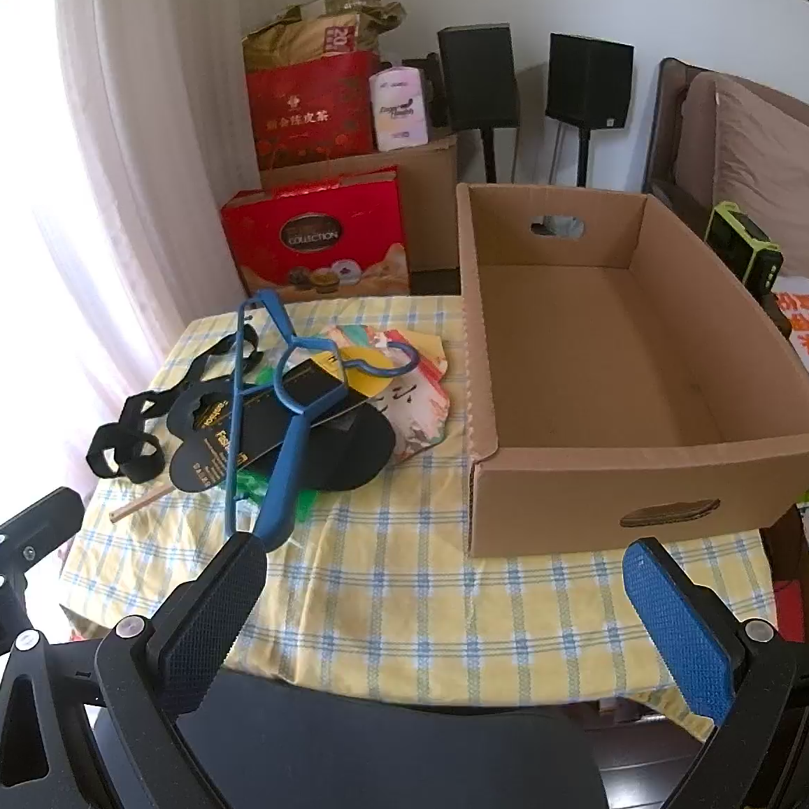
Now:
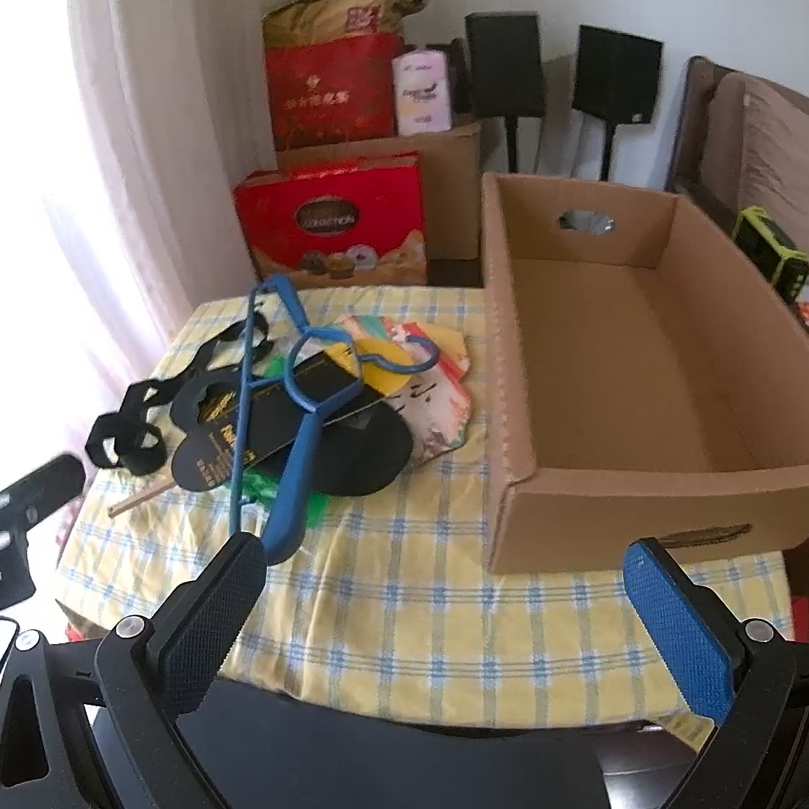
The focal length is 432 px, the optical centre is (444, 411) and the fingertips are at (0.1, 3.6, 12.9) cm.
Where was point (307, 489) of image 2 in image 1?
[296, 485]
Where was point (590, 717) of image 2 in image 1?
[573, 694]
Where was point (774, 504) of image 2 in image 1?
[741, 478]
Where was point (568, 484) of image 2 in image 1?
[532, 461]
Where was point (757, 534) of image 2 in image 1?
[729, 510]
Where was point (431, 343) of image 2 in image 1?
[411, 348]
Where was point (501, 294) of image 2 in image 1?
[471, 296]
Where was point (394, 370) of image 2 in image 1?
[376, 373]
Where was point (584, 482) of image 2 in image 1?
[544, 459]
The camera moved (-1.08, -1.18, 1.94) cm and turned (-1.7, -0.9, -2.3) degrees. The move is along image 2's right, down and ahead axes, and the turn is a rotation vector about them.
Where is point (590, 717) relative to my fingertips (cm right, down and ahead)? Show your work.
Same point in image 1: (573, 694)
Lens distortion: too large to triangulate
Depth ≈ 19.0 cm
Right of the camera ≈ 8.3 cm
Down from the camera ≈ 17.4 cm
From the fingertips = (right, down, depth) − fingertips = (8.3, 17.4, 19.0) − (0.1, 3.6, 12.9) = (8.2, 13.8, 6.1) cm
Would the fingertips close on that exact spot? no
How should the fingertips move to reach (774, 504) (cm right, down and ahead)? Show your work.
Same point in image 1: (741, 478)
Lens distortion: too large to triangulate
Depth ≈ 17.4 cm
Right of the camera ≈ 17.3 cm
Down from the camera ≈ 4.9 cm
From the fingertips = (right, down, depth) − fingertips = (17.3, 4.9, 17.4) − (0.1, 3.6, 12.9) = (17.2, 1.3, 4.5) cm
Would the fingertips close on that exact spot? no
